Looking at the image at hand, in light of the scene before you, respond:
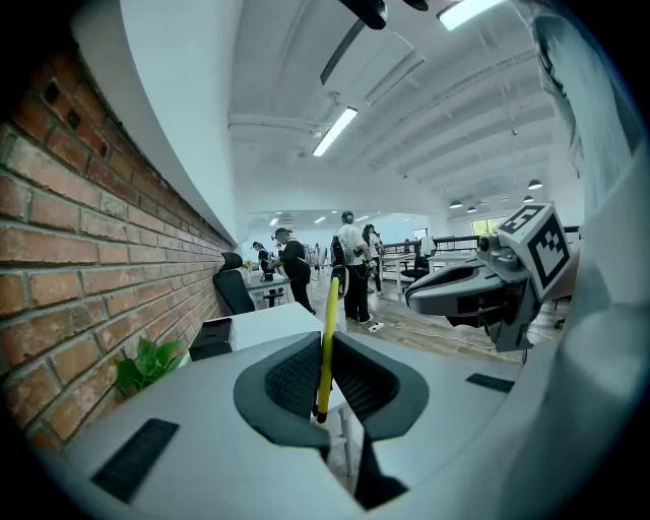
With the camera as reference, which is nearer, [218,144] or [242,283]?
[218,144]

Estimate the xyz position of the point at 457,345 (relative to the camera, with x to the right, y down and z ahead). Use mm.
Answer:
(1393, 924, 1192)

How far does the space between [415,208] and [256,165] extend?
5.198 metres

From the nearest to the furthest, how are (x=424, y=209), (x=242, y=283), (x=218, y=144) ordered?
(x=218, y=144)
(x=242, y=283)
(x=424, y=209)

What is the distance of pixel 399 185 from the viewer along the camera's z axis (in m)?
4.558

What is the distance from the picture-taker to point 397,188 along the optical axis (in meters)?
4.559

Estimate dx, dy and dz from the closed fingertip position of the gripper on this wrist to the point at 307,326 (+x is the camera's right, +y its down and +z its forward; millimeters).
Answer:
(-92, 264, 567)

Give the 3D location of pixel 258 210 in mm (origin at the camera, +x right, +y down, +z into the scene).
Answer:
(-1507, -1078, 3224)

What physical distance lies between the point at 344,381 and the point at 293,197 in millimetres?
3780

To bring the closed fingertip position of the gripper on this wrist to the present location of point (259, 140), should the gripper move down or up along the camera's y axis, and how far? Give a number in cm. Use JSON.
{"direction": "up", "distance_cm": 214.0}

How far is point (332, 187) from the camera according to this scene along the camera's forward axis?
3776 mm

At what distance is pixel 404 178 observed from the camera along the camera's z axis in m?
4.358

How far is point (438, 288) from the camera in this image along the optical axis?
14.1 cm

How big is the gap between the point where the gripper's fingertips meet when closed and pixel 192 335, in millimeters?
850

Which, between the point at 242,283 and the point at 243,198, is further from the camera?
the point at 243,198

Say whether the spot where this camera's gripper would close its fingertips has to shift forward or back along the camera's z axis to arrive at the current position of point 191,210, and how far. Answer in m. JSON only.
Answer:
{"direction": "forward", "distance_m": 0.675}

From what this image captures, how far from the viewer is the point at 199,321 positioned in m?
0.696

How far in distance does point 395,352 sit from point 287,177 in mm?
3880

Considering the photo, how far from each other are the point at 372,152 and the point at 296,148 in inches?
77.47

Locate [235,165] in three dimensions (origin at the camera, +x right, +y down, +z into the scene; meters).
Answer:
(-1.910, -1.983, 2.688)

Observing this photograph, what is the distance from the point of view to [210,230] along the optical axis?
1281 mm

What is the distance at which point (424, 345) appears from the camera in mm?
1359

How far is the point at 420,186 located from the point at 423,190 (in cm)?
17.9

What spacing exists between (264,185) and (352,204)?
2.350 metres

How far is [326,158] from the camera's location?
3434mm

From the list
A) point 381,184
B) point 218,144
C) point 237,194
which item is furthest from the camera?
point 381,184

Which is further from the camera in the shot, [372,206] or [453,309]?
[372,206]
